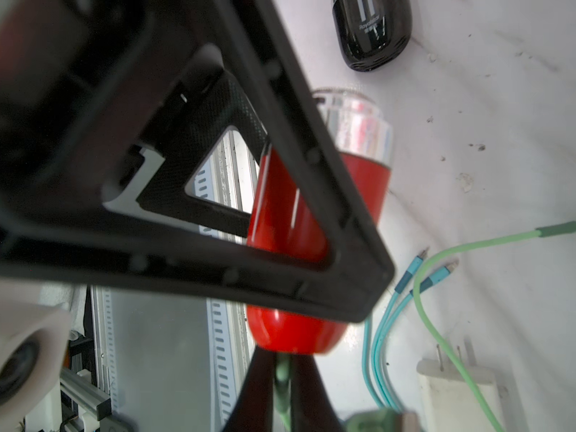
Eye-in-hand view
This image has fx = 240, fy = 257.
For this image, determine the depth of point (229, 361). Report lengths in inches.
~12.7 inches
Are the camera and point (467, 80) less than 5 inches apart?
no
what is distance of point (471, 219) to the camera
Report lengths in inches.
~7.1 inches
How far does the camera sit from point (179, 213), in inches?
~4.2 inches
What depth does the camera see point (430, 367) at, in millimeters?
~191 millimeters
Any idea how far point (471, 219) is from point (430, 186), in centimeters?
~3.4 centimeters
